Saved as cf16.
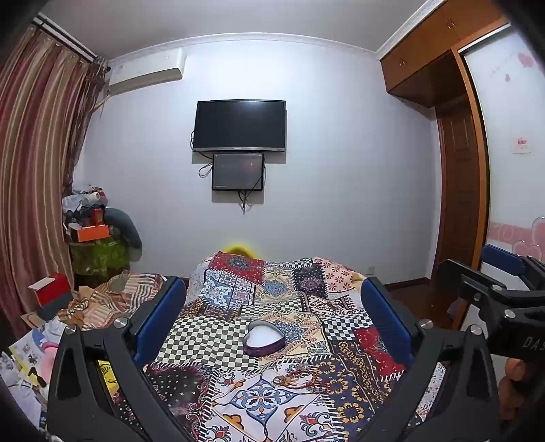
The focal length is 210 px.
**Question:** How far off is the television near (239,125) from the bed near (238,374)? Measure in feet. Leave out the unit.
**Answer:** 5.2

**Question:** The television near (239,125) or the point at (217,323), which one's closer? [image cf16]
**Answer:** point at (217,323)

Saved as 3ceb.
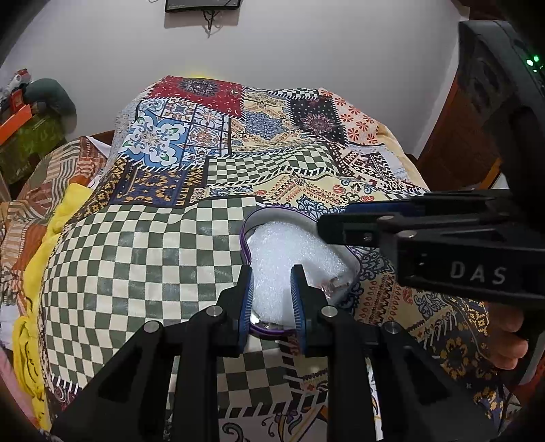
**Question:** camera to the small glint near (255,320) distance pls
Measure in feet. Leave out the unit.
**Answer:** 0.4

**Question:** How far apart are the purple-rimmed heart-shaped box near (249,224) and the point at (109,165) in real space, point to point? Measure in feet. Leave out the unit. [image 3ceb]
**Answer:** 1.1

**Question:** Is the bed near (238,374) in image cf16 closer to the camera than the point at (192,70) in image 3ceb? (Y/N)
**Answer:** Y

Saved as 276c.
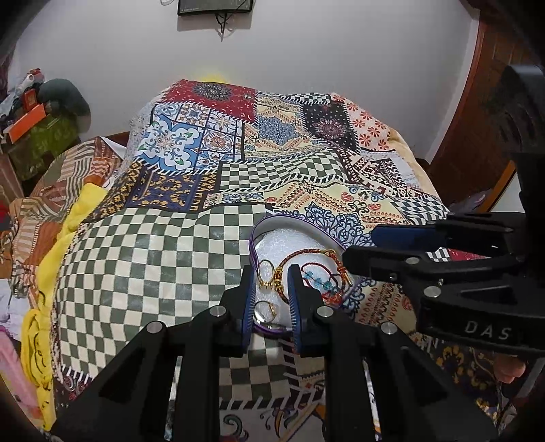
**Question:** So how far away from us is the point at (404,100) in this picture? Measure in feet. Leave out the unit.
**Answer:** 4.0

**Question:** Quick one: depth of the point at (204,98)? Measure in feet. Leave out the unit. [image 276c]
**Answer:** 1.4

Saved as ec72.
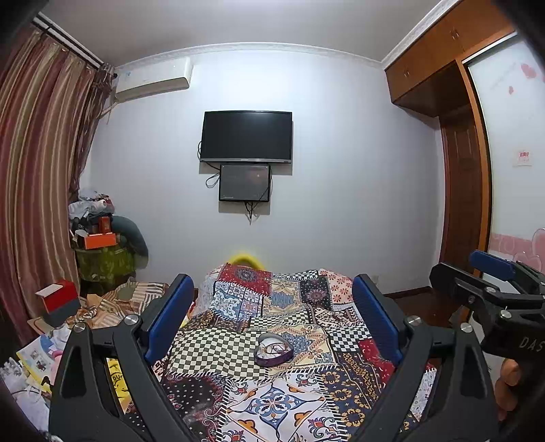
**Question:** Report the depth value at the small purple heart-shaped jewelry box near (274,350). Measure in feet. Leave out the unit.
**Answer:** 1.5

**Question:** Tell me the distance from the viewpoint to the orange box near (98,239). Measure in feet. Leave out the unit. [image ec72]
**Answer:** 3.7

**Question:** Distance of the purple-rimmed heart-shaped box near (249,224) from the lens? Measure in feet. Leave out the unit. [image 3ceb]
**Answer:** 0.5

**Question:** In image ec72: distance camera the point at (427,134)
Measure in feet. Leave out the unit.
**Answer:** 5.6

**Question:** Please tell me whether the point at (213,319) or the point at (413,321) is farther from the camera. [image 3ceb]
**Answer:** point at (413,321)

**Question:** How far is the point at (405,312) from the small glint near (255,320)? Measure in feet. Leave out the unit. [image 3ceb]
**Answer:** 0.4

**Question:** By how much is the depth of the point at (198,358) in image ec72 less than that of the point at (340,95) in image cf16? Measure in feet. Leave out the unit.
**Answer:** 3.9

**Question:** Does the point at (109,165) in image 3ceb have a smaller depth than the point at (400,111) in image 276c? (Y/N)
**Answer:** Y

